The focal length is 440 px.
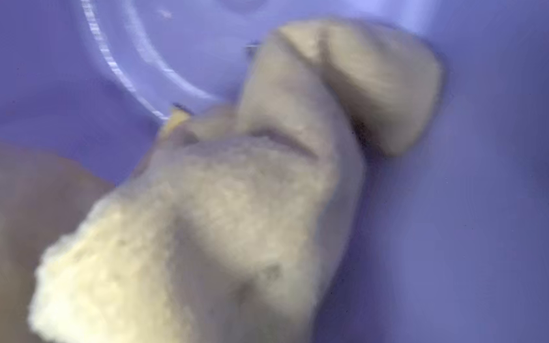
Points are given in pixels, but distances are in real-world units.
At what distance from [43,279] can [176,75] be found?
140 millimetres

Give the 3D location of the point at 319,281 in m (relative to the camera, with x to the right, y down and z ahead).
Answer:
(0.011, 0.026, 0.112)

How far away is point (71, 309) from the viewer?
65mm

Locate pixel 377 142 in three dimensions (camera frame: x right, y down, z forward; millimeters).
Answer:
(35, -9, 157)

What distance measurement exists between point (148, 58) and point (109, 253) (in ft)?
0.468

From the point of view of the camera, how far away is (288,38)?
0.149 metres

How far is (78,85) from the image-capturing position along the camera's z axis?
6.85 inches

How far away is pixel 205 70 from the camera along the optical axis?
19.5 centimetres

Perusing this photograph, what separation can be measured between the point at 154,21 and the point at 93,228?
0.145 metres

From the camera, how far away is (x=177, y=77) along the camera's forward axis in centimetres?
19.4

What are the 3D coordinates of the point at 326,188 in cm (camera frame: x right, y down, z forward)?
(1.3, 0.4, 11.7)

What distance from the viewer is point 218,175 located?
0.089 m

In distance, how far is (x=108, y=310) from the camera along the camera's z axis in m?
0.065

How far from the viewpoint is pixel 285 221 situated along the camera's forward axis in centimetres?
10.3

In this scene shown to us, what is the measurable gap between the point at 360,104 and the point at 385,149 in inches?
0.73

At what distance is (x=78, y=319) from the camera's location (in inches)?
2.56
